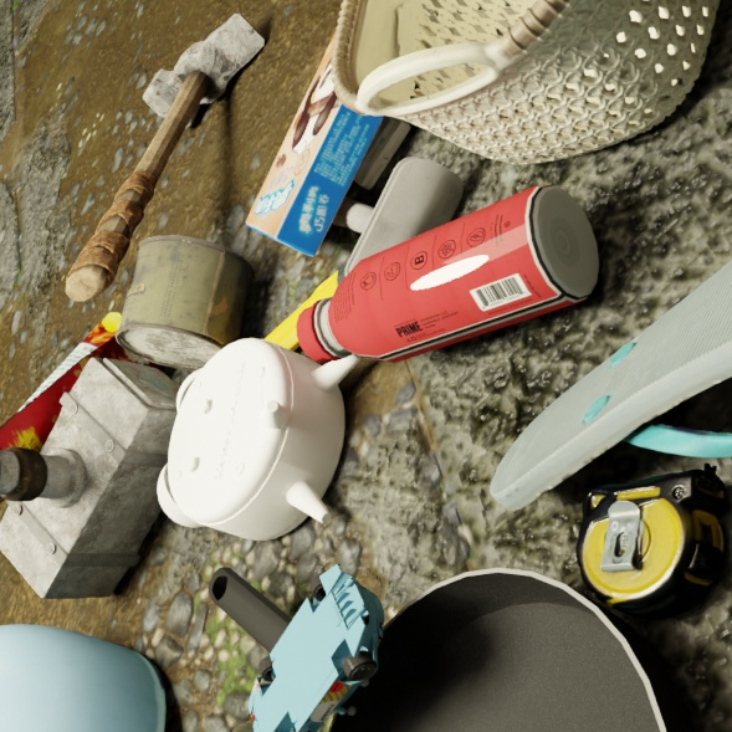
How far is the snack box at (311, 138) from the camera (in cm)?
76.7
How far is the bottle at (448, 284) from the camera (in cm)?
62.3
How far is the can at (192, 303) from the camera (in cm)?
84.6
